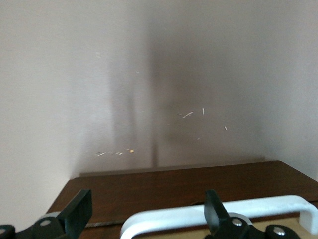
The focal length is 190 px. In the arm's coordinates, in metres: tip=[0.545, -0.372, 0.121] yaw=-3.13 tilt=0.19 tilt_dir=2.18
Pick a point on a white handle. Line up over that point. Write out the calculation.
White handle: at (189, 216)
Where the gripper would land: (144, 142)
Offset right in the picture: about 0.031 m
Offset up in the picture: about -0.008 m
Picture right, in the arm's axes = (cos(yaw), sin(yaw)) = (cos(-3.13), sin(-3.13)) = (-1.000, -0.012)
Picture up, in the arm's axes = (-sin(yaw), cos(yaw)) = (0.012, -1.000)
Move = offset right * picture right + offset up * picture up = 0.031 * (-1.000, -0.012) + (-0.008) * (0.012, -1.000) = (-0.031, 0.008) m
New position = tip + move = (0.545, -0.372) + (-0.031, 0.008) = (0.514, -0.364) m
Length of the move = sqrt((-0.031)^2 + 0.008^2) = 0.032 m
Already lined up (within 0.02 m)? 0.032 >= 0.02, so no
